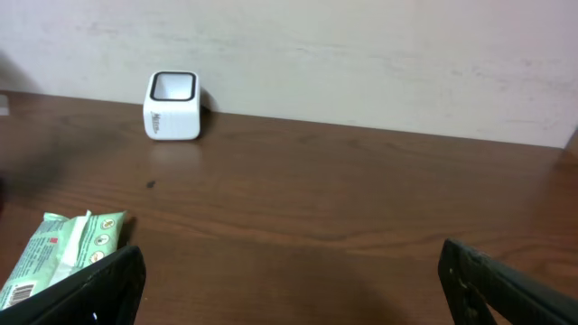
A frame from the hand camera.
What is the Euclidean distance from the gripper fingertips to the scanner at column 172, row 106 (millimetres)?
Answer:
That's about 434 mm.
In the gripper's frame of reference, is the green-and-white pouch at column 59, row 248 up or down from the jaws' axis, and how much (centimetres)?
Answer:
It's 10.7 cm down in the gripper's frame.
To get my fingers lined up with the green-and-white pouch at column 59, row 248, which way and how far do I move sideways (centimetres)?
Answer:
I'd say 20.3 cm to the left.
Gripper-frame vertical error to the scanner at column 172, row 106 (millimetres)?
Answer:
Go 44 mm down.
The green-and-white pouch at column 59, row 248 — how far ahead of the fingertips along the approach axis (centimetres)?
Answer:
Approximately 13.0 cm.
